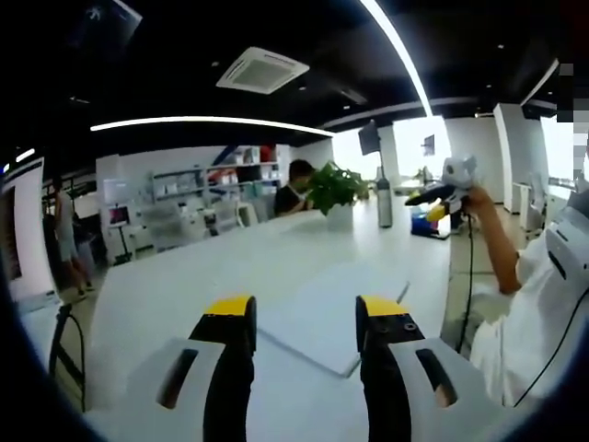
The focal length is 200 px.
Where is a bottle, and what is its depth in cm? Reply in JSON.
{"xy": [383, 186], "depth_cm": 85.5}
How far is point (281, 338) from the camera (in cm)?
29.3
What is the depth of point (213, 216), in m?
2.927
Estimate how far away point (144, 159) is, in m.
3.581
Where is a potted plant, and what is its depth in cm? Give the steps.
Position in the image: (334, 186)
Edge pixels: (324, 214), (348, 169)
Size in pixels = sqrt((348 - 324)^2 + (214 - 169)^2) = 51 px
True size: about 25.6 cm
Depth = focal length * true size / size in pixels = 200 * 25.6 / 51 = 100.4 cm
